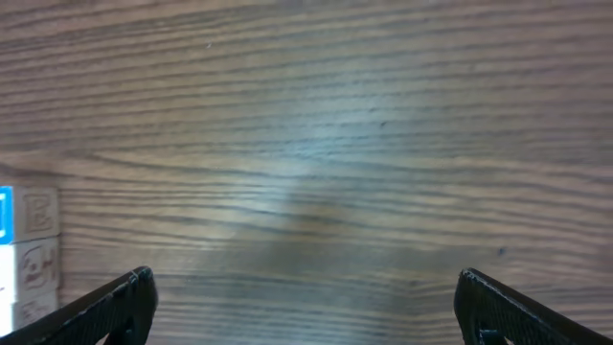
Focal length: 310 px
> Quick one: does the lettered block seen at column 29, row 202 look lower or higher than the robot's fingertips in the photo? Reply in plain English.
In the photo, the lettered block seen at column 29, row 202 appears higher than the robot's fingertips.
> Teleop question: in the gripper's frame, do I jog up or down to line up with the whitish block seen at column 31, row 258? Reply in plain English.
To aim directly at the whitish block seen at column 31, row 258, the end effector must shift, in its own frame, down.
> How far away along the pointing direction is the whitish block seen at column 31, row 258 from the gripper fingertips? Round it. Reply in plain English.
The approach-axis offset between the TCP and the whitish block seen at column 31, row 258 is 0.06 m.
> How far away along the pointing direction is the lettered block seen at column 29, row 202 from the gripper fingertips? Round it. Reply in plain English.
The approach-axis offset between the TCP and the lettered block seen at column 29, row 202 is 0.07 m.
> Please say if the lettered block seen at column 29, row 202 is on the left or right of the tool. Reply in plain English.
The lettered block seen at column 29, row 202 lies to the gripper's left.
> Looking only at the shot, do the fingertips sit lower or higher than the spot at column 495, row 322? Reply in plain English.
The fingertips are higher in the shot.
